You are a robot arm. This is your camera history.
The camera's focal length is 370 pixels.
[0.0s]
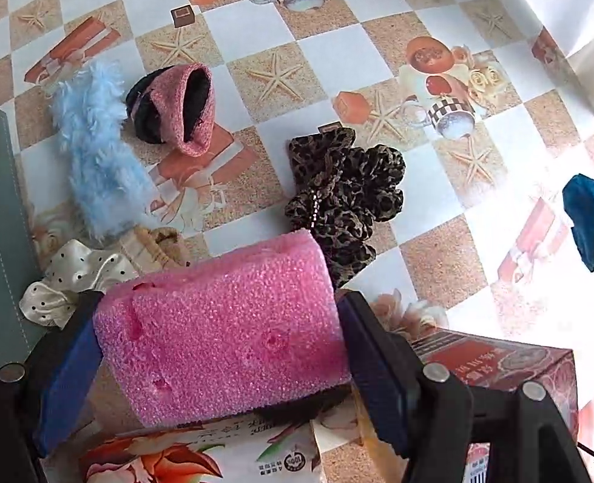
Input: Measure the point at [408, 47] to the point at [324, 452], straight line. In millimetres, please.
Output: About 341 millimetres apart.
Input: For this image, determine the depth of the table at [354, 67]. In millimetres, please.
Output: The table at [354, 67] sits about 287 millimetres away.
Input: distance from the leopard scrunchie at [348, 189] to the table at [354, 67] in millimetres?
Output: I'd say 114 millimetres.
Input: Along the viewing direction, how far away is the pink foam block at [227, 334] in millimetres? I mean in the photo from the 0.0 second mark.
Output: 98 millimetres.
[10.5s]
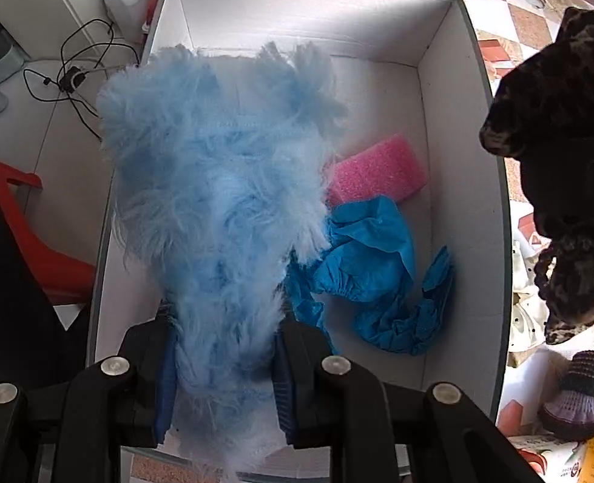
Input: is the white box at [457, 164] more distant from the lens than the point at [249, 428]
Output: yes
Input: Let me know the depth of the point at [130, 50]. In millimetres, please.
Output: I'd say 838 millimetres.
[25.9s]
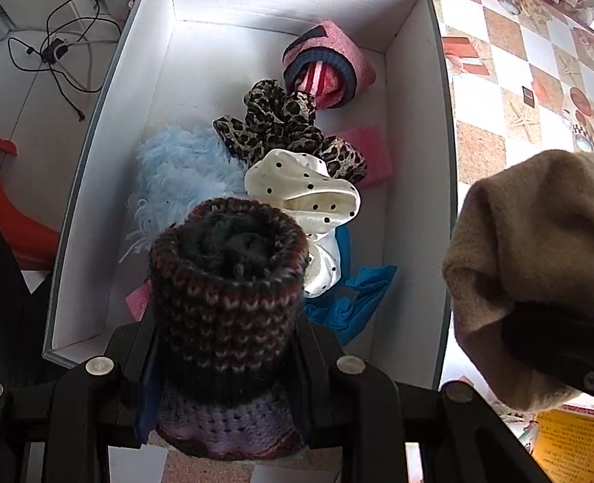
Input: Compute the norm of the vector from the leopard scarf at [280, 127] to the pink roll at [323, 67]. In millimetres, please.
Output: Estimated: 63 millimetres.
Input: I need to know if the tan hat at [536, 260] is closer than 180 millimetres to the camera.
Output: yes
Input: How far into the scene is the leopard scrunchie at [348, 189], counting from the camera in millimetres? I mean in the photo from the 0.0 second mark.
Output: About 252 millimetres.
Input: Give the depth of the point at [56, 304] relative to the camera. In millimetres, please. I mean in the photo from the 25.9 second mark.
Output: The camera is 147 millimetres from the point at [56, 304].
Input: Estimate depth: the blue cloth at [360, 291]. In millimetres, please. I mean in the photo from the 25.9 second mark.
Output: The depth is 231 millimetres.
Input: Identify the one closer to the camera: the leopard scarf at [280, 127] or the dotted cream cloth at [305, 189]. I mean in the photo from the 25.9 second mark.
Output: It looks like the dotted cream cloth is nearer.
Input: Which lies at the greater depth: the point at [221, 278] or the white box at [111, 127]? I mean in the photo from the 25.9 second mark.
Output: The white box at [111, 127] is the more distant one.
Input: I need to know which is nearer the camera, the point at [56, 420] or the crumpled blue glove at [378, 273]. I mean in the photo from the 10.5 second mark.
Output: Looks like the point at [56, 420].
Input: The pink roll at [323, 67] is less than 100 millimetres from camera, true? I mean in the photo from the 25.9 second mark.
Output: no
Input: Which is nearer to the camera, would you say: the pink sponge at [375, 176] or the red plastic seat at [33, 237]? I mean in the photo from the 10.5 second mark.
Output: Should be the pink sponge.
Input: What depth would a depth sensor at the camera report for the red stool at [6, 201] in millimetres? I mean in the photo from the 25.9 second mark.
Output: About 526 millimetres from the camera.
